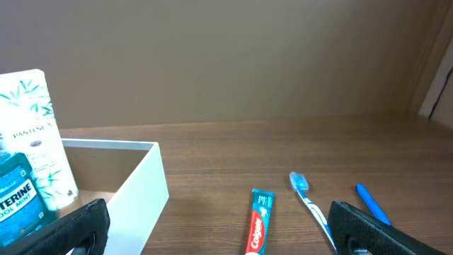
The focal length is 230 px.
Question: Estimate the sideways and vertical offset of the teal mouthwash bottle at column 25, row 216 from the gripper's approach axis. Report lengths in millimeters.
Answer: Go 231 mm left and 133 mm down.

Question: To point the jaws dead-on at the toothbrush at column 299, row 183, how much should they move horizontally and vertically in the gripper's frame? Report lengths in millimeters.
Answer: It's 121 mm right and 167 mm down.

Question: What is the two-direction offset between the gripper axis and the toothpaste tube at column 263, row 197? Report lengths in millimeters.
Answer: You'd move 59 mm right and 172 mm down.

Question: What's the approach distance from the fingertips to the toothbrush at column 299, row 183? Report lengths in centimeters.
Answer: 22.9 cm.

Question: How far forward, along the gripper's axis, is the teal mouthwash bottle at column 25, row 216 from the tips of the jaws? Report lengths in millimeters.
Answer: Estimated 123 mm.

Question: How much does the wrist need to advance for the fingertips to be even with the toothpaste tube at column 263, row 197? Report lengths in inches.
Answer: The toothpaste tube at column 263, row 197: 8.0 in.

